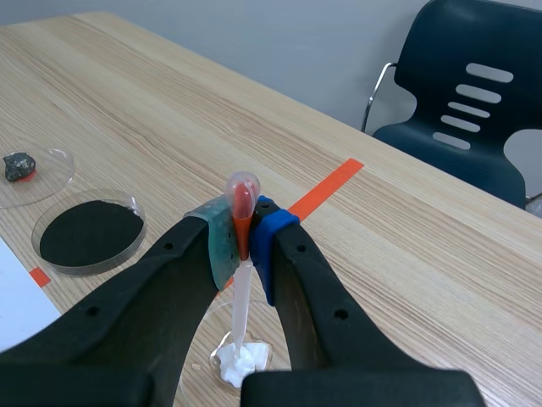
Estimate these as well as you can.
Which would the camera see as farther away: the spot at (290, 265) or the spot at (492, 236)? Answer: The spot at (492, 236).
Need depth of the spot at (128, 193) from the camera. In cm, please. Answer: 33.3 centimeters.
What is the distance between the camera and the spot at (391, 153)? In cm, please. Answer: 42.7 centimeters.
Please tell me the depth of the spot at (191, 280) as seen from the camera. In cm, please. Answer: 9.2 centimeters.
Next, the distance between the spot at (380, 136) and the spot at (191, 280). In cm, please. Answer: 99.6 centimeters.
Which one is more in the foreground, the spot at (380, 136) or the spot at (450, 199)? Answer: The spot at (450, 199).
